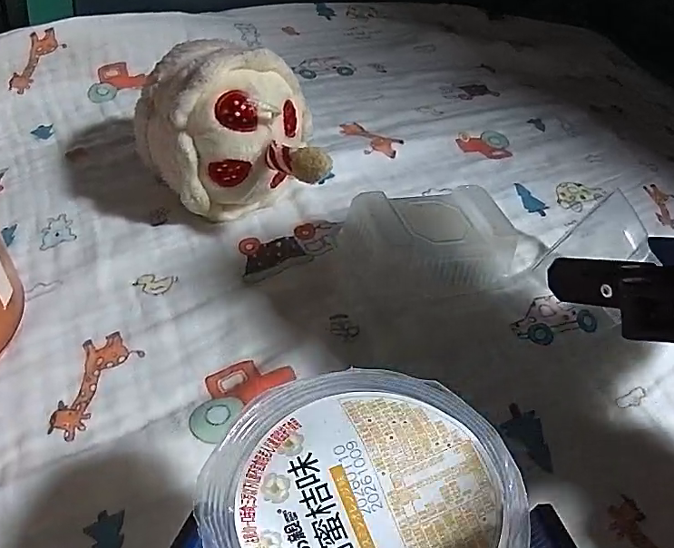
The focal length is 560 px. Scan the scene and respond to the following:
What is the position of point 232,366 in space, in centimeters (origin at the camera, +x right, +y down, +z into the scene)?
(-4.2, 3.6, 21.8)

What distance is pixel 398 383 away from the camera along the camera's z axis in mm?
126

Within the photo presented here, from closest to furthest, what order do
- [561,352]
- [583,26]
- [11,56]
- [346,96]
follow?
[561,352] < [11,56] < [346,96] < [583,26]

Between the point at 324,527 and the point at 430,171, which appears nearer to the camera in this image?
the point at 324,527

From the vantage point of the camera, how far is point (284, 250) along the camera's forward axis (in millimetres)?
270

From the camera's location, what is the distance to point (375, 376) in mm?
128

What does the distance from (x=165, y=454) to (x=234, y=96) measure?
0.152m

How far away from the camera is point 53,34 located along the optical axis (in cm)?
32.8

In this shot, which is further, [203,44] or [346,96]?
[346,96]

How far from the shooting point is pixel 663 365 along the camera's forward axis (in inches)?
9.53

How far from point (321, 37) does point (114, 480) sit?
0.401 meters

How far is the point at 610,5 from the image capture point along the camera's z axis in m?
0.631

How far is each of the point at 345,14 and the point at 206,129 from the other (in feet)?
0.999

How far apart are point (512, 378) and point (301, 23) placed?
1.208ft

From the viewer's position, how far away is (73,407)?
0.645 feet

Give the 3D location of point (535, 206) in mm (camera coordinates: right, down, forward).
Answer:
(119, -44, 324)

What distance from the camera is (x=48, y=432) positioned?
0.188m

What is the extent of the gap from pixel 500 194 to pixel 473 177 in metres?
0.021

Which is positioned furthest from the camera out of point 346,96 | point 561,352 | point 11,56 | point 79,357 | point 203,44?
point 346,96

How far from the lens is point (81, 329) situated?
22.4 centimetres

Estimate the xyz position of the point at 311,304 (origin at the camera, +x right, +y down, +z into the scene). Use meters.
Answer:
(-0.011, 0.013, 0.245)

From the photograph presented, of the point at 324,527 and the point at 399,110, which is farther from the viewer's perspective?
the point at 399,110

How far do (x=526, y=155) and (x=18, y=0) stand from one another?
1.221 feet
